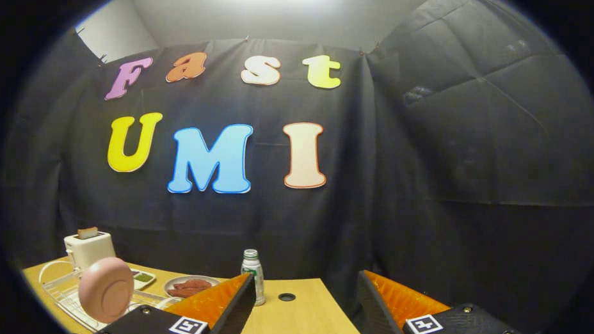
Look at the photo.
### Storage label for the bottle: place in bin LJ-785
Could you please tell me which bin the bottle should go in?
Bin LJ-785

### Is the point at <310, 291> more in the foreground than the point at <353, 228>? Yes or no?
yes

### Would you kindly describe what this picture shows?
A gripper with orange and black fingers faces a wooden table holding a toaster, a bottle and other items, in front of a dark curtain with colourful letters on it.

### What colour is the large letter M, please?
Light blue

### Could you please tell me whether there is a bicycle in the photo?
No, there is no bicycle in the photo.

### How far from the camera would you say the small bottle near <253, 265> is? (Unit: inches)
18.4 in

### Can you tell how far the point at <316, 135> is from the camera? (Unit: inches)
33.3 in

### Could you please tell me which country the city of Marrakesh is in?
Morocco

